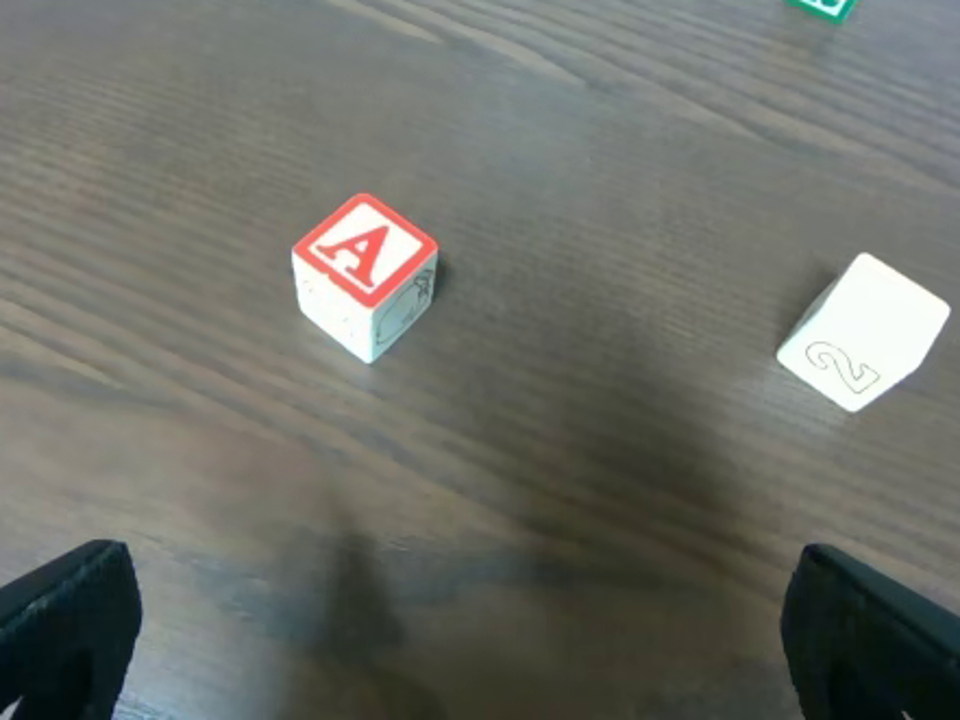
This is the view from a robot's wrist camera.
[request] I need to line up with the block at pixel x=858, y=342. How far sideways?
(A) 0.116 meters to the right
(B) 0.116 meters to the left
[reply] (A) 0.116 meters to the right
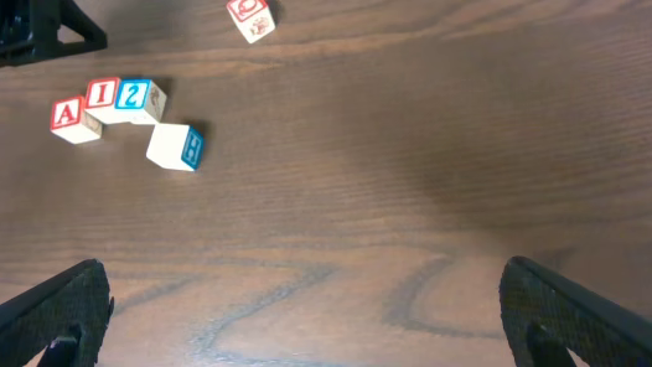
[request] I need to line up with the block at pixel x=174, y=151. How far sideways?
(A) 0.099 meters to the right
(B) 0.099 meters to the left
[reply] (B) 0.099 meters to the left
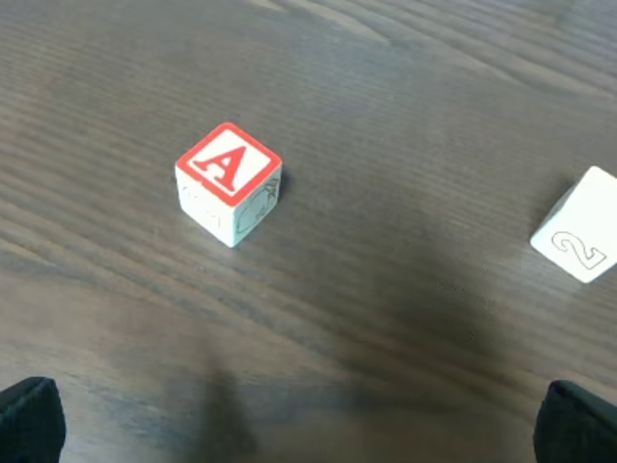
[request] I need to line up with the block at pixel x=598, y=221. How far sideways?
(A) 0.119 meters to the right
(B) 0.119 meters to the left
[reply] (A) 0.119 meters to the right
